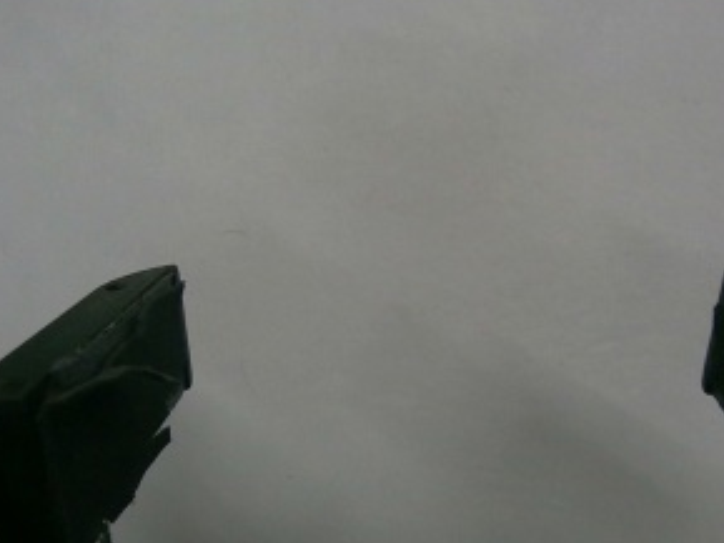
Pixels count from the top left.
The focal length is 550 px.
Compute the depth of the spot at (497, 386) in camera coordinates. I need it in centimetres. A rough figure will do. About 13 cm.
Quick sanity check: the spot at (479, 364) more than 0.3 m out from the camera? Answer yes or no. No.
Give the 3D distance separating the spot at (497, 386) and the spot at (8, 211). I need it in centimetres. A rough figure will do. 14 cm
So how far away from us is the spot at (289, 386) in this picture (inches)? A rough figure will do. It's about 5 in away.
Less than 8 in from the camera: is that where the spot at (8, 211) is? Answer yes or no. Yes.
